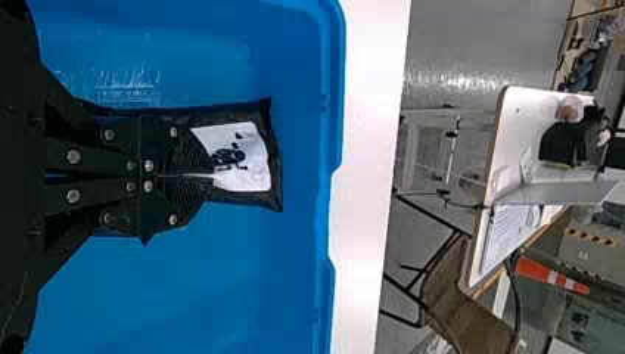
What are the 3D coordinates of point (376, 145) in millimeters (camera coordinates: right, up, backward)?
(78, 38, -392)

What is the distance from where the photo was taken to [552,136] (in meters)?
1.12

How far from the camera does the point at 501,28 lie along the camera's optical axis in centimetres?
242.6

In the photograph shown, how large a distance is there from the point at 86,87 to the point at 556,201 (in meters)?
1.01

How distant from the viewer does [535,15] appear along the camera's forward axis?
2808 mm

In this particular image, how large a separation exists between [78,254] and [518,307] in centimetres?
196.2

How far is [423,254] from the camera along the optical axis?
2362mm

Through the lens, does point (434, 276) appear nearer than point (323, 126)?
No

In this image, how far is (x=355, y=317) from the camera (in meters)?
0.46

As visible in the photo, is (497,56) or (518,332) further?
(497,56)

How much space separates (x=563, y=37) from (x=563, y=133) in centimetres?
334.0

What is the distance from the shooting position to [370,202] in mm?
413

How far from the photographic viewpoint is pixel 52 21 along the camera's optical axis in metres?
0.17

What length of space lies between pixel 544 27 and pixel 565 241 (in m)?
5.39

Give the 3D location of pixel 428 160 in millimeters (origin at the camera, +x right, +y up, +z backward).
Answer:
(731, 100, -2021)

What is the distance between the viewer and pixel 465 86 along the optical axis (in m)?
2.27

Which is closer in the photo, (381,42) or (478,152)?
(381,42)
